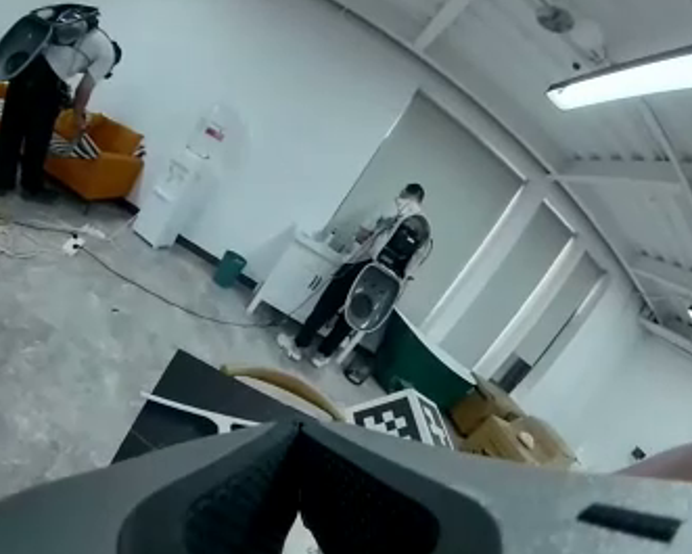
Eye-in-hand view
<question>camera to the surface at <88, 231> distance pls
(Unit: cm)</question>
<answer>Around 176.8 cm.</answer>
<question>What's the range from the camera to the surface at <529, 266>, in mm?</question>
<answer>The depth is 3399 mm.</answer>
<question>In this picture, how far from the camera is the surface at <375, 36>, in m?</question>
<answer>Estimated at 2.421 m.</answer>
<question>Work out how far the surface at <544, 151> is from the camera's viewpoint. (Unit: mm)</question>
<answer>About 2730 mm from the camera.</answer>
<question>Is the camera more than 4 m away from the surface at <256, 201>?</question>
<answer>No</answer>
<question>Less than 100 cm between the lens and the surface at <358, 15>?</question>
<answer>No</answer>
